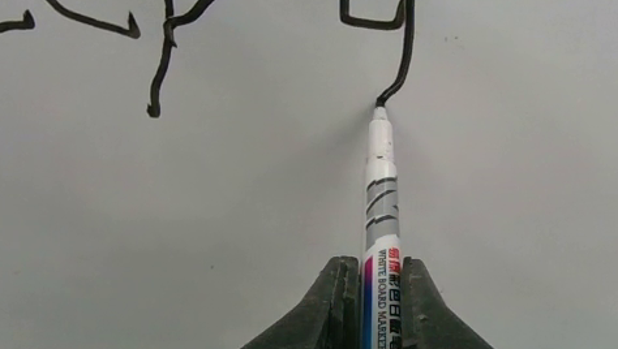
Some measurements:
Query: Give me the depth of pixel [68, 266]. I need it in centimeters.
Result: Estimated at 25 cm.
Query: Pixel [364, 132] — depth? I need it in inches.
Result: About 8 in.
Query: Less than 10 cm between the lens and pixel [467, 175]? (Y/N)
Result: N
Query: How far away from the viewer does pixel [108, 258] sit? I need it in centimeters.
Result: Pixel [108, 258] sits about 25 cm away.
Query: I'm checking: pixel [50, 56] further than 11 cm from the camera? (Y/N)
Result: Y
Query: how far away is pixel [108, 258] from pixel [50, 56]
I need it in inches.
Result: It's about 4 in.
